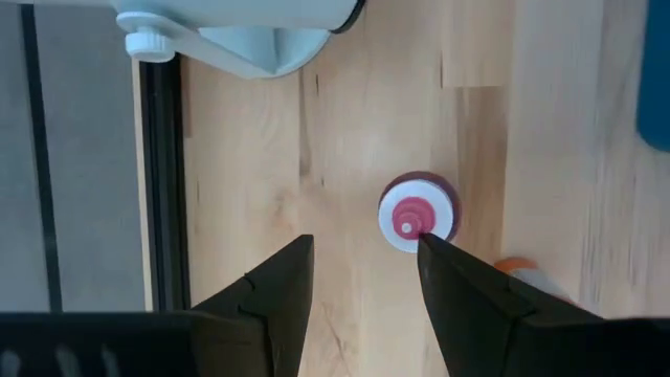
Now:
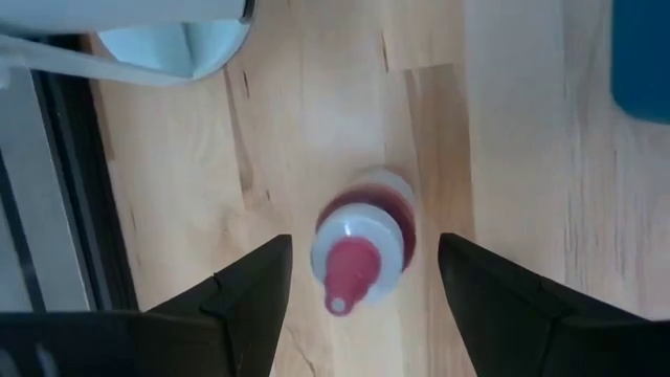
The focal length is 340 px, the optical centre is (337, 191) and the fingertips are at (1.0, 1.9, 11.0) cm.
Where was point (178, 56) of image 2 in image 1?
[267, 54]
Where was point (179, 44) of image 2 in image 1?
[268, 44]
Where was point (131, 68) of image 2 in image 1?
[239, 58]
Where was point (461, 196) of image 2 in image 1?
[493, 202]
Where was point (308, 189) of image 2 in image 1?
[358, 181]
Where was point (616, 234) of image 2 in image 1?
[629, 247]
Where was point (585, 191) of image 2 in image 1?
[605, 207]
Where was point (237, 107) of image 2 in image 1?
[306, 103]
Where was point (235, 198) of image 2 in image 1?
[292, 181]
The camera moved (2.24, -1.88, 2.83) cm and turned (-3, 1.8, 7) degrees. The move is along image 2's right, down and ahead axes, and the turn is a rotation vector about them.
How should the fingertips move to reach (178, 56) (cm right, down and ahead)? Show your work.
Same point in image 1: (267, 54)
Lens distortion: small
Corrected for the turn = (267, 54) rotated by (3, -1.8, -7) degrees = (236, 42)
Disparity in x = 236 - 178 = 58 px
Pixels from centre = 236 - 337 = -101 px
Depth = (focal length × move right - pixels from centre × move ahead) / disparity = (340 × 2.24 - (-101) × 2.83) / 58 = (761.6 - (-285.83)) / 58 = 1047.43 / 58 = 18.1 cm
Right of the camera ≈ -8.6 cm
Down from the camera ≈ -7.3 cm
Offset = (right, down, depth) - fingertips = (-8.6, -7.3, 18.1) - (1.0, 1.9, 11.0) = (-9.6, -9.2, 7.1) cm
Between the fingers? no
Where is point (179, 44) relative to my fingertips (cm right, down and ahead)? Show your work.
Same point in image 1: (268, 44)
Lens distortion: small
Corrected for the turn = (268, 44) rotated by (3, -1.8, -7) degrees = (236, 32)
Disparity in x = 236 - 179 = 57 px
Pixels from centre = 236 - 337 = -101 px
Depth = (focal length × move right - pixels from centre × move ahead) / disparity = (340 × 2.24 - (-101) × 2.83) / 57 = (761.6 - (-285.83)) / 57 = 1047.43 / 57 = 18.4 cm
Right of the camera ≈ -8.7 cm
Down from the camera ≈ -8.1 cm
Offset = (right, down, depth) - fingertips = (-8.7, -8.1, 18.4) - (1.0, 1.9, 11.0) = (-9.7, -10.0, 7.4) cm
Between the fingers? no
